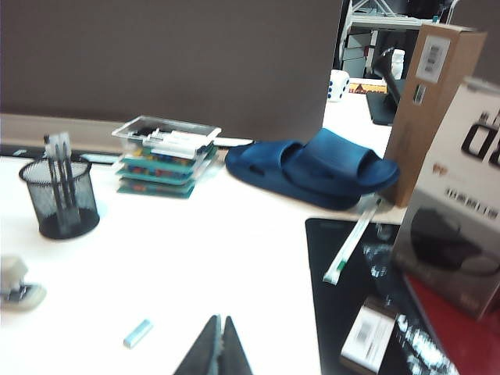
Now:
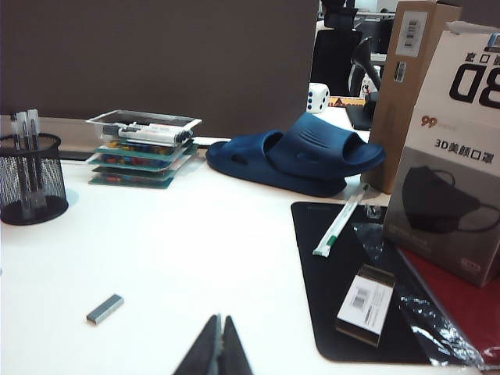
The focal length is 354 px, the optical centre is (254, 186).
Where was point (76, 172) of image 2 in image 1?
[103, 178]
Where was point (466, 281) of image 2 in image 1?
[463, 315]
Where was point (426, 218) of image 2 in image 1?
[431, 254]
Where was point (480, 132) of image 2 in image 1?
[488, 189]
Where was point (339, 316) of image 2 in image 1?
[343, 351]
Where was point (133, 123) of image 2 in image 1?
[156, 131]
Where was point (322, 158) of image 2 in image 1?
[337, 176]
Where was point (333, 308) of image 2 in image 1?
[339, 339]
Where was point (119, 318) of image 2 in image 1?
[151, 343]
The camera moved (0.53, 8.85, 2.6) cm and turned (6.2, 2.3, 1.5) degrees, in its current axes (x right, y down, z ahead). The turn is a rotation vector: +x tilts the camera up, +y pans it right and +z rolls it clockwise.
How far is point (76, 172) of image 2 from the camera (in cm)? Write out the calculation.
In image 1: (103, 178)
Lens distortion: small
Without the rotation = (103, 178) rotated by (-6.2, -2.3, -1.5) degrees = (86, 221)
Parallax in y = 221 - 172 = 49 px
Pixels from centre = 221 - 186 = 35 px
Depth = (focal length * move down - pixels from centre * move ahead) / parallax = (354 * 8.85 - 35 * 2.6) / 49 = (3132.9 - 91) / 49 = 3041.9 / 49 = 62.1 cm
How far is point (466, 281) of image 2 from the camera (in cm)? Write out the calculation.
In image 1: (463, 315)
Lens distortion: small
Without the rotation = (463, 315) rotated by (-6.2, -2.3, -1.5) degrees = (457, 351)
Parallax in y = 351 - 281 = 70 px
Pixels from centre = 351 - 186 = 165 px
Depth = (focal length * move down - pixels from centre * move ahead) / parallax = (354 * 8.85 - 165 * 2.6) / 70 = (3132.9 - 429) / 70 = 2703.9 / 70 = 38.6 cm
